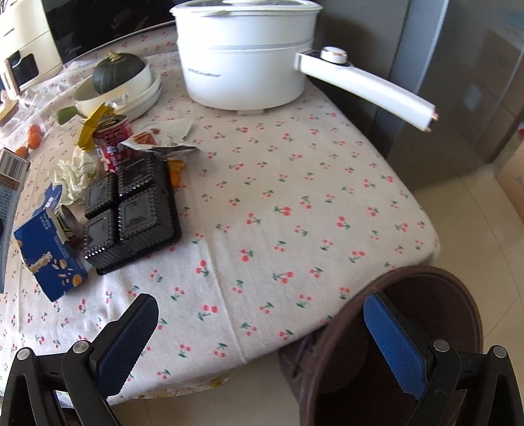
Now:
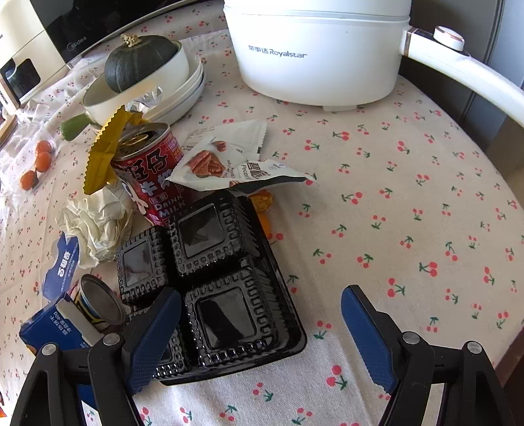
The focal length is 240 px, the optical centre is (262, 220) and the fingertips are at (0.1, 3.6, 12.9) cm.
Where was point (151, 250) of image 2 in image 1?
[107, 184]
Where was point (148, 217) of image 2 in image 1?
[109, 171]
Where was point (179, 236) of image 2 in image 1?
[123, 176]
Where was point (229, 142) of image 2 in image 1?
[163, 130]
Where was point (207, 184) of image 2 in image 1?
[142, 147]
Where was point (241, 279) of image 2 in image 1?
[147, 192]
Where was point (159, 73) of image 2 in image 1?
[129, 83]
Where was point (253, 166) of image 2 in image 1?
[174, 144]
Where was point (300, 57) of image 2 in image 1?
[217, 76]
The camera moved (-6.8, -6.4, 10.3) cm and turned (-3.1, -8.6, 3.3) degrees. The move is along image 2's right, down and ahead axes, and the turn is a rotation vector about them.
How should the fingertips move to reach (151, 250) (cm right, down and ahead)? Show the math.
Match in image 1: (107, 184)
Lens distortion: too large to triangulate
Depth by eye ≈ 14.4 cm
Right of the camera ≈ -7.3 cm
Down from the camera ≈ 2.0 cm
Offset = (right, down, depth) − fingertips = (-7.3, 2.0, 14.4) − (0.1, 3.6, 12.9) = (-7.4, -1.6, 1.5) cm
Between the fingers? no
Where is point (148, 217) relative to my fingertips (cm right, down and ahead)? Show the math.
Match in image 1: (109, 171)
Lens distortion: too large to triangulate
Depth by eye ≈ 17.6 cm
Right of the camera ≈ -9.0 cm
Down from the camera ≈ -0.2 cm
Offset = (right, down, depth) − fingertips = (-9.0, -0.2, 17.6) − (0.1, 3.6, 12.9) = (-9.1, -3.8, 4.7) cm
Between the fingers? no
